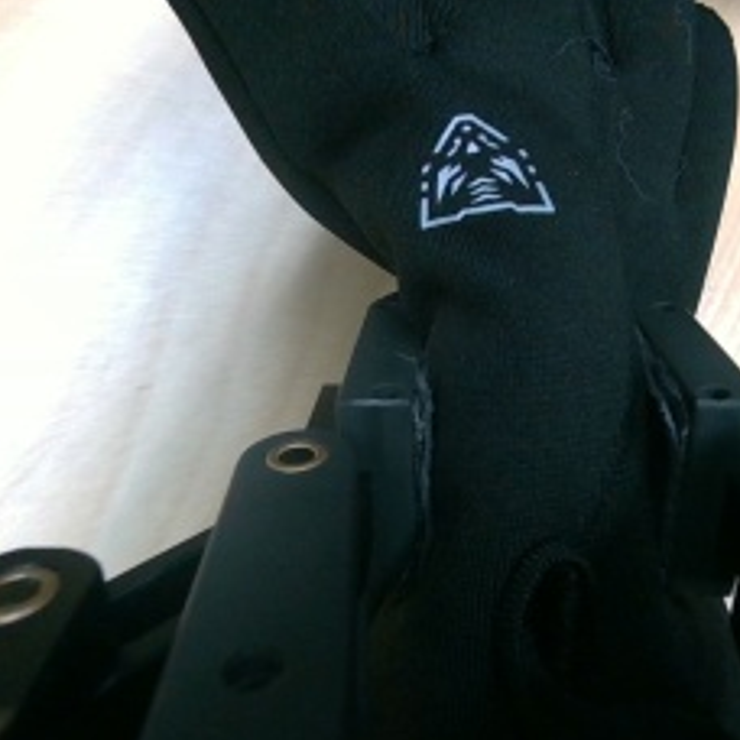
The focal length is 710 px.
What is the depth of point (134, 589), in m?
0.069
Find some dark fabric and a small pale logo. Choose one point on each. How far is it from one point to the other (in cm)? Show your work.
Dark fabric: pixel (485, 111), depth ≈ 9.7 cm
Small pale logo: pixel (481, 180), depth ≈ 9.4 cm
Difference across the image ≈ 1.0 cm
Depth difference = 9.7 - 9.4 = 0.3 cm
Total distance = sqrt(difference across the image^2 + depth difference^2) = sqrt(1.0^2 + 0.3^2) = 1.0 cm
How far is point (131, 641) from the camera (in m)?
0.067
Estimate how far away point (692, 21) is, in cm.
12.3
